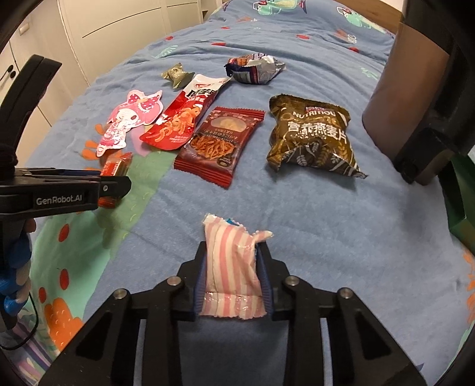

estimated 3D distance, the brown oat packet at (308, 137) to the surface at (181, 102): 15.5 centimetres
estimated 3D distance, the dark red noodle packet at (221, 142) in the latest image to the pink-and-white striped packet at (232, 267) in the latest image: 10.5 centimetres
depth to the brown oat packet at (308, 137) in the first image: 12.7 centimetres
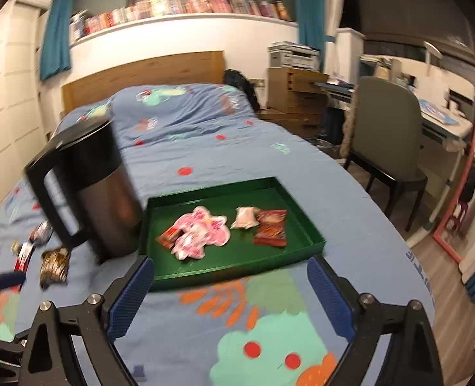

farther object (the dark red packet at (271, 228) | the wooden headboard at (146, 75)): the wooden headboard
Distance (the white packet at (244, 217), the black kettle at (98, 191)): 25.7 centimetres
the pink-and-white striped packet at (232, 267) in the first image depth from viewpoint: 10.1 centimetres
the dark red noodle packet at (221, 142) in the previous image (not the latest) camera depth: 15.6 centimetres
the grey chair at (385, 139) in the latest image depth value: 73.6 centimetres
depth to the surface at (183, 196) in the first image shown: 14.1 centimetres
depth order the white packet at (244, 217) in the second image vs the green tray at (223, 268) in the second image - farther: the white packet
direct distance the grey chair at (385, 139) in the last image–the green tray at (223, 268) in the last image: 94.2 centimetres
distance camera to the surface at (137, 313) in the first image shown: 6.2 centimetres
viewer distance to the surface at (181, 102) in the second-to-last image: 19.4 centimetres
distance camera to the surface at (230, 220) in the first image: 12.6 centimetres
